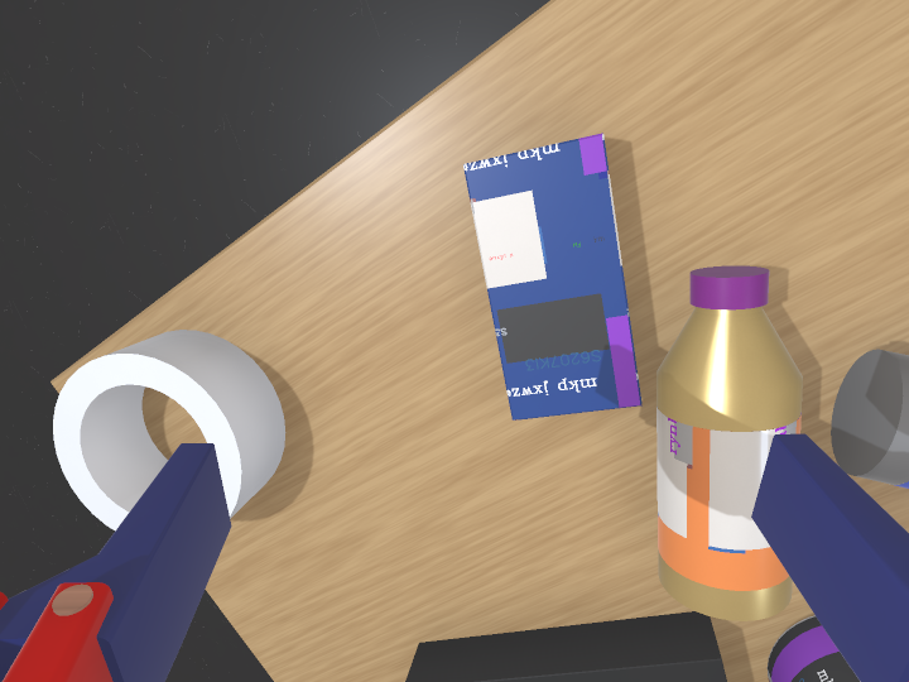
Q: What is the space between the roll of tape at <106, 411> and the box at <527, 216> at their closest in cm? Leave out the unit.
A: 13
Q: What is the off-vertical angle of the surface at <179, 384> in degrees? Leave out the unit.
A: 90
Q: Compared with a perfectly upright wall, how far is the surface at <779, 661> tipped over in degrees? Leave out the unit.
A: 0
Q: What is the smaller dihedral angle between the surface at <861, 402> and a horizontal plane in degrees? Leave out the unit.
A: 90
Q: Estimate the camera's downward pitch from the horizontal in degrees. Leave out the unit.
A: 71
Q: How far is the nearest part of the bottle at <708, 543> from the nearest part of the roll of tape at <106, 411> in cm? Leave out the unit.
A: 20
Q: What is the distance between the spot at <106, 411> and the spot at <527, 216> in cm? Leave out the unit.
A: 25
